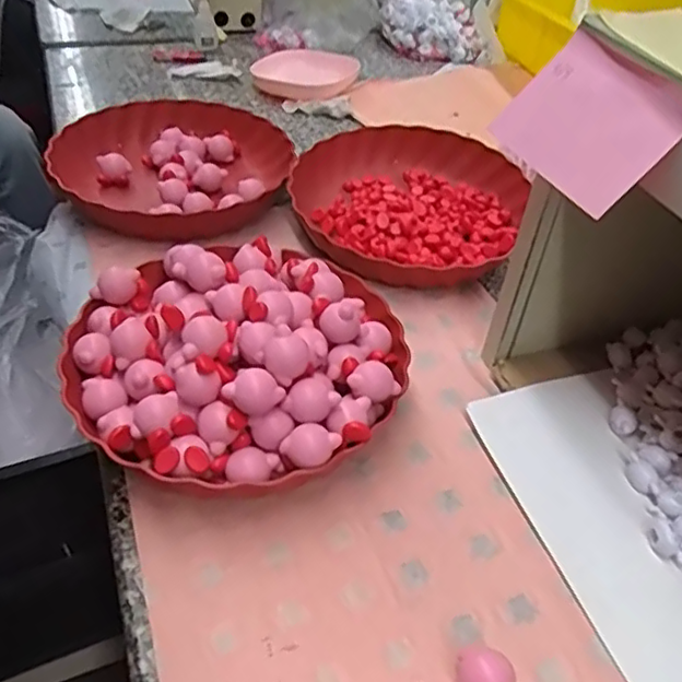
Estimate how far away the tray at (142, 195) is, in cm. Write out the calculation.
Edges: (44, 153), (293, 165)
Actual size ≈ 26.5 cm
Size in pixels = sqrt((293 - 44)^2 + (165 - 153)^2) = 249 px
Focal length ≈ 680 px
Depth = focal length * actual size / size in pixels = 680 * 26.5 / 249 = 72.4 cm
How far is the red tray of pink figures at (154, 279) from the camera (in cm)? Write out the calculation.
Edges: (58, 376), (410, 376)
Actual size ≈ 25.7 cm
Size in pixels = 410 - 58 = 352 px
Depth = focal length * actual size / size in pixels = 680 * 25.7 / 352 = 49.6 cm
